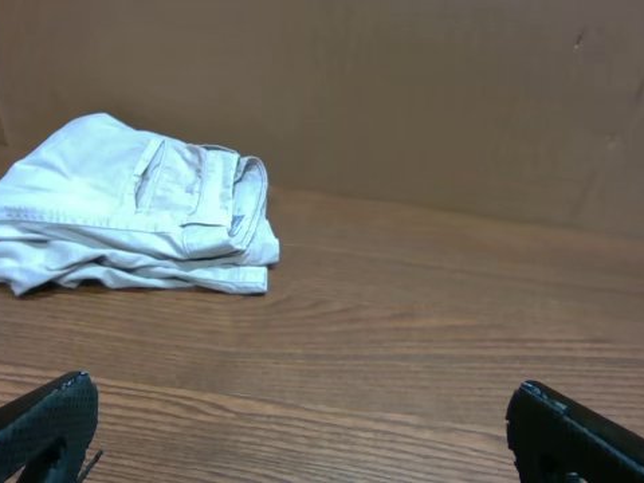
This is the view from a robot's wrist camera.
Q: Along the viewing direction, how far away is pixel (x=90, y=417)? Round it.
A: 9 cm or so.
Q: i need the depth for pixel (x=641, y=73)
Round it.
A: Depth: 53 cm.
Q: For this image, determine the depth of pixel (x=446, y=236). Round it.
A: Maybe 56 cm.
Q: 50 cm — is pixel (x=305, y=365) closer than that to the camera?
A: yes
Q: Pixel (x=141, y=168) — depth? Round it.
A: Its depth is about 48 cm.
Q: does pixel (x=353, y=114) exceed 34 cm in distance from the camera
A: yes
